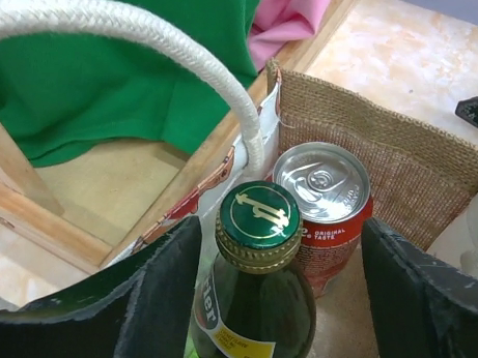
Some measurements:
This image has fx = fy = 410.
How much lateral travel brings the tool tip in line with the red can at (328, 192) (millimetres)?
25mm right.

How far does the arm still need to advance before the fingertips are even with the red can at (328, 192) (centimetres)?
Approx. 5.1cm.

